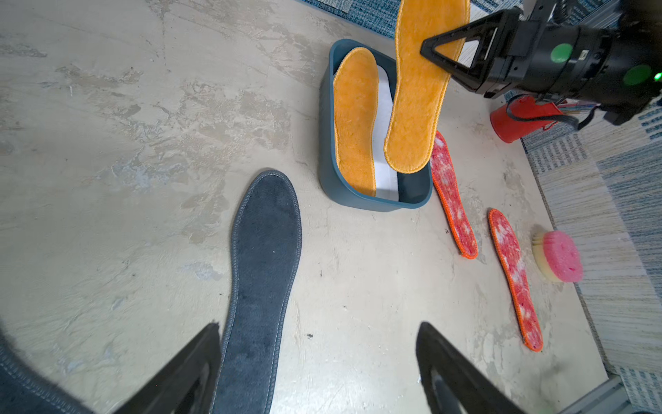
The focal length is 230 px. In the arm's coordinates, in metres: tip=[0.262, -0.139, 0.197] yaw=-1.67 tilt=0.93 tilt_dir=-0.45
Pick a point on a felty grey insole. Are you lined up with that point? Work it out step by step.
Felty grey insole: pixel (267, 220)
Where the gripper would land if it went straight down: (252, 313)
Offset right in the image ~ 0.008 m
Offset up in the image ~ 0.096 m
Image right, in the arm's axes = (cos(yaw), sin(yaw)) = (cos(-1.67), sin(-1.67)) = (-0.099, -0.995)
Image up, in the arm's axes = (-sin(yaw), cos(yaw)) = (0.995, -0.099)
Move = offset right * image right + offset up * image up = 0.008 * (-0.099, -0.995) + 0.096 * (0.995, -0.099) = (0.095, -0.017) m
Goal = tip + move = (0.262, -0.139) + (0.095, -0.017) = (0.357, -0.156) m
Distance to move = sqrt(0.095**2 + (-0.017)**2) = 0.097 m
Lined up (within 0.02 m)? 0.097 >= 0.02, so no
